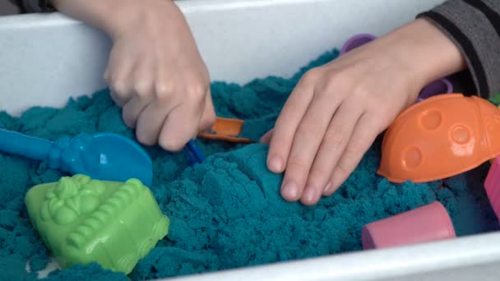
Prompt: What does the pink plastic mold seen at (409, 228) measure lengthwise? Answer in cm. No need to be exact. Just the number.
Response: 5

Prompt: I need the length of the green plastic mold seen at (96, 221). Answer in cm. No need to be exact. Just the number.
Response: 8

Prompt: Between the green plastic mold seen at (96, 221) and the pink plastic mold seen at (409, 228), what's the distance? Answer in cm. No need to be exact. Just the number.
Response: 17

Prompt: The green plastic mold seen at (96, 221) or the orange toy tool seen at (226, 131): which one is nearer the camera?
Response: green plastic mold

